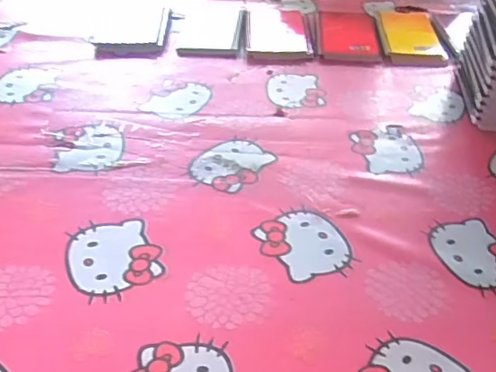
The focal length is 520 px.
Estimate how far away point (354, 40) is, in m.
0.754
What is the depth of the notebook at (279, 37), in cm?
77.1
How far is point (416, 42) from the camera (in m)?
0.776
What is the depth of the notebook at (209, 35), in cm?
75.9
